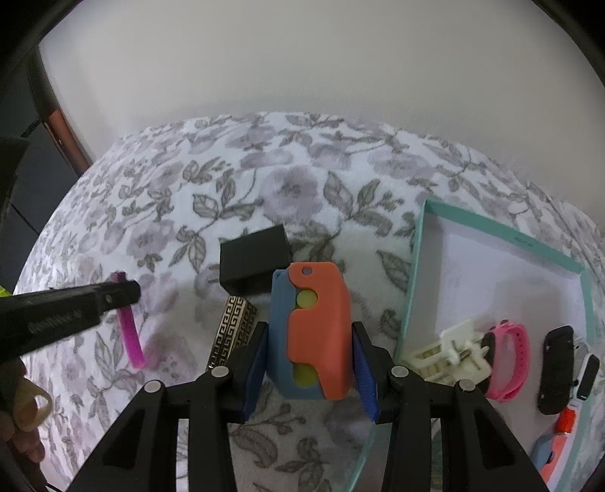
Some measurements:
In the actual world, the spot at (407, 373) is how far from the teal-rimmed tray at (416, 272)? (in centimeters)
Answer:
7.8 centimeters
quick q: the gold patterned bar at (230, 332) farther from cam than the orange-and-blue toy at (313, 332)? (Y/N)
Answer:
Y
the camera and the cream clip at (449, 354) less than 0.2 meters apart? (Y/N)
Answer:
Y
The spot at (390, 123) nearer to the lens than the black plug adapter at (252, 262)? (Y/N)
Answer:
N
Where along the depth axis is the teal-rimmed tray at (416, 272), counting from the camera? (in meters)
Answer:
0.135 meters
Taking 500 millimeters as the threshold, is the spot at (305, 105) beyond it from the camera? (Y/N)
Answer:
N
